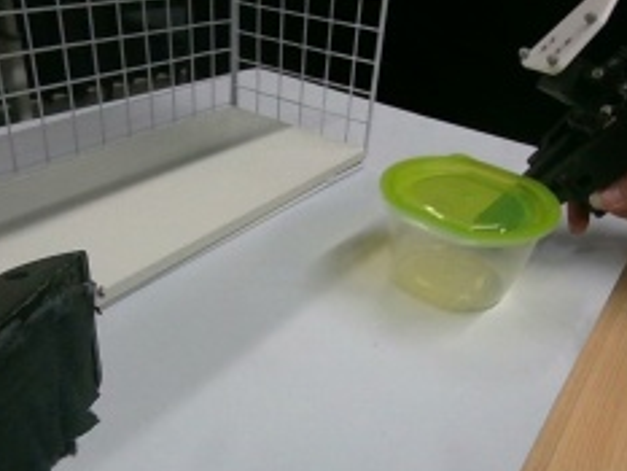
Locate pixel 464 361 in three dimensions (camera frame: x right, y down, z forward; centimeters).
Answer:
(8.0, 6.8, 30.8)

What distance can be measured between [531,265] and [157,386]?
26.5cm

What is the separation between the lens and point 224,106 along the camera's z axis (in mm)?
588

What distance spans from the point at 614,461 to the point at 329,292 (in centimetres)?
17.5

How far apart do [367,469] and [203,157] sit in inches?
11.93

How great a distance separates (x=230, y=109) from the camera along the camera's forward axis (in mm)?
583

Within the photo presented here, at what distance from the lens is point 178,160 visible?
465 mm

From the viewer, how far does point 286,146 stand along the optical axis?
0.509 metres

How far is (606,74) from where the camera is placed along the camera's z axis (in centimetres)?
33.5

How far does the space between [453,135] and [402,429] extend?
1.382 ft

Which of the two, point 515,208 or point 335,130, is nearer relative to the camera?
point 515,208

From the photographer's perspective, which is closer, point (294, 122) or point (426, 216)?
point (426, 216)

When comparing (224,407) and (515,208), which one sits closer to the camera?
(224,407)

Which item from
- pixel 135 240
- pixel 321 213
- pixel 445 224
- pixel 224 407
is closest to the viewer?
pixel 224 407

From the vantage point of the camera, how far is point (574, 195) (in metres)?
0.376

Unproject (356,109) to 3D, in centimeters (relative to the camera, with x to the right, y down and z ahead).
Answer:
(4.9, -14.3, 66.9)

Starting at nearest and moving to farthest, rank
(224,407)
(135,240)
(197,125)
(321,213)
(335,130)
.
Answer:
(224,407) → (135,240) → (321,213) → (197,125) → (335,130)

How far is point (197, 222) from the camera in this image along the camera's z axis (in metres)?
0.387

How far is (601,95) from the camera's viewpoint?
351 mm

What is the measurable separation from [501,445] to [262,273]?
0.172m

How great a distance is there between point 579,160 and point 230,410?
0.856ft

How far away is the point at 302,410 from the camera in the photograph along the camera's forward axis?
0.269 metres

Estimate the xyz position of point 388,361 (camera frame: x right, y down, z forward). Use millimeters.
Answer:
(39, 66, 302)
